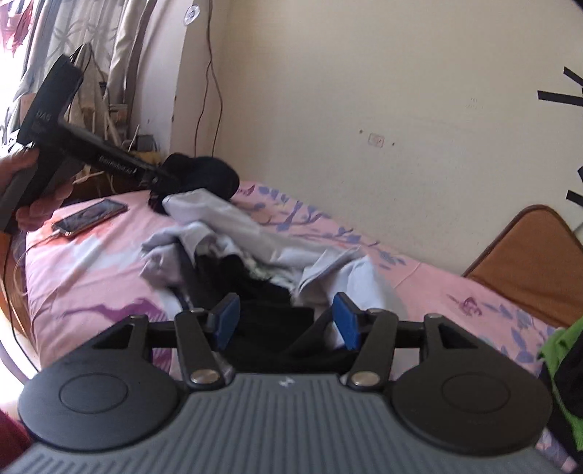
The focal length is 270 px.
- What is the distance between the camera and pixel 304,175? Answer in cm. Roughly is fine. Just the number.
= 65
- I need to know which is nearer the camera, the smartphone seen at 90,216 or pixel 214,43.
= smartphone seen at 90,216
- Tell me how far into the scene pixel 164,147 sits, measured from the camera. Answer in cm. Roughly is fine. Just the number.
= 80
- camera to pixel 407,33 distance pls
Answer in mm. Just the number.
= 384
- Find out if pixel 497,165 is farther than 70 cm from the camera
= No.
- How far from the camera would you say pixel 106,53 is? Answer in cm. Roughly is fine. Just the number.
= 105
